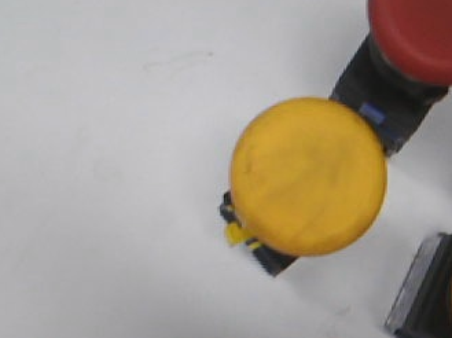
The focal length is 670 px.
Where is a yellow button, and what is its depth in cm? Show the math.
Position in the image: (309, 166)
Edge pixels: (308, 98), (308, 254)
Apparent span = 254 - 98 = 156 px
Physical span ≈ 3.8 cm
Distance = focal length * physical span / apparent span = 670 * 3.8 / 156 = 16.3 cm
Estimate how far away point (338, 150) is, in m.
0.162
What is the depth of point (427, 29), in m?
0.166
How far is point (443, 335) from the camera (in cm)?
19.4
